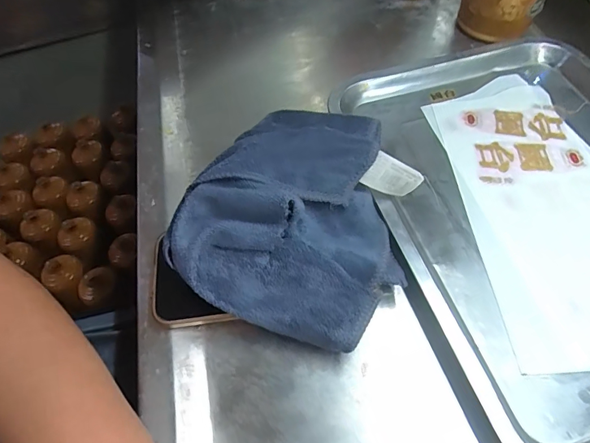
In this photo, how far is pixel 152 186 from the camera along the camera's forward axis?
35.8cm

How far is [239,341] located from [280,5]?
43.8 centimetres

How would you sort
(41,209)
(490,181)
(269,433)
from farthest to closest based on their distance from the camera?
1. (41,209)
2. (490,181)
3. (269,433)

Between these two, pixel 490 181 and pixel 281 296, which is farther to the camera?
pixel 490 181

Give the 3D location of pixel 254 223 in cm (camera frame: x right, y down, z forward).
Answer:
(-2.6, 0.1, 26.1)

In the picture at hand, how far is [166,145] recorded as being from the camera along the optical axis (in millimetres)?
385

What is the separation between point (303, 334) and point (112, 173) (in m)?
0.836

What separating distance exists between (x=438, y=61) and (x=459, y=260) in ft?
0.732

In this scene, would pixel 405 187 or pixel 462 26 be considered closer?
pixel 405 187

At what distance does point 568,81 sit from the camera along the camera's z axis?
1.356 feet

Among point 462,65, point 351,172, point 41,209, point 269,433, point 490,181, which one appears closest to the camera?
point 269,433

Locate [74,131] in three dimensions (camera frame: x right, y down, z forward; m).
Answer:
(-0.557, -0.226, 1.056)

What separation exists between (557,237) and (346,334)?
19.3 cm

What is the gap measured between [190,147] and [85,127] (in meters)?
0.810

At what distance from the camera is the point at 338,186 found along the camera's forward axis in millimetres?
297

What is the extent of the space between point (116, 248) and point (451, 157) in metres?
0.709

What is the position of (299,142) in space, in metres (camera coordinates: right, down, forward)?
(0.003, -0.056, 0.296)

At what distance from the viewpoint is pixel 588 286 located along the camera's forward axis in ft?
0.978

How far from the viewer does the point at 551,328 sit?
28.4cm

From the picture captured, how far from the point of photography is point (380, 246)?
11.52 inches

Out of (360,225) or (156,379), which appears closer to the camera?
(156,379)

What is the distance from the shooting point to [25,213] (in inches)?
35.70

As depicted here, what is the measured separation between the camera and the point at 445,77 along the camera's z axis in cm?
42.0
